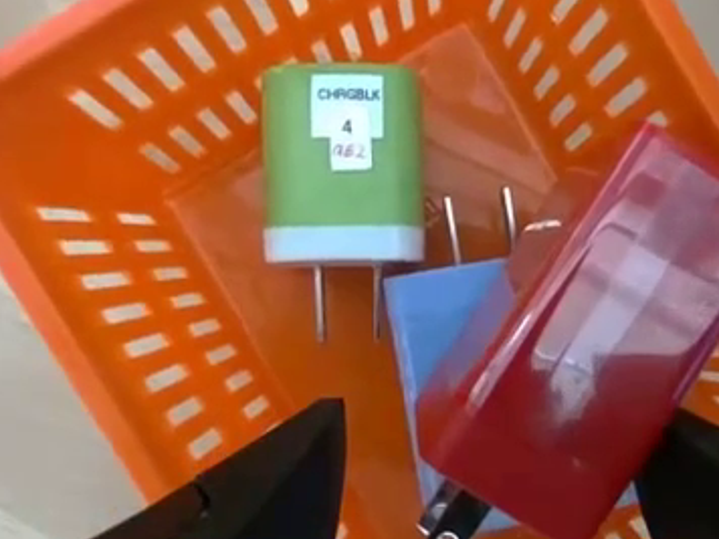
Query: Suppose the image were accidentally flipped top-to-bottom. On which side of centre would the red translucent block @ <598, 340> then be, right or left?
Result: right
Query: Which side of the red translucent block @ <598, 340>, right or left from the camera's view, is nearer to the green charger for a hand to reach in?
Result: left
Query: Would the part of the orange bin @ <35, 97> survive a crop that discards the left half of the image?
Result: no
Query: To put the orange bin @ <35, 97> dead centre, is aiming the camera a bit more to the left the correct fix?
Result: yes
